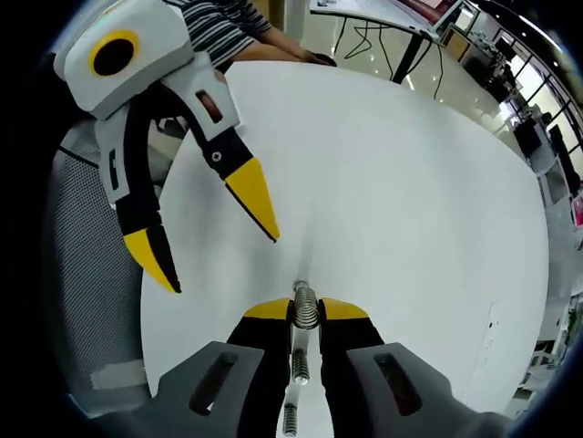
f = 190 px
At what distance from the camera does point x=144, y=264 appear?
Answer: Approx. 0.089 m
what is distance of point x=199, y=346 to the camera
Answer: Approx. 0.170 m
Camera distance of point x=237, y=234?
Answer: Approx. 0.212 m
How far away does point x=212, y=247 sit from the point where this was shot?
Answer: Approx. 0.206 m
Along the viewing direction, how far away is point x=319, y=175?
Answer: Approx. 0.237 m
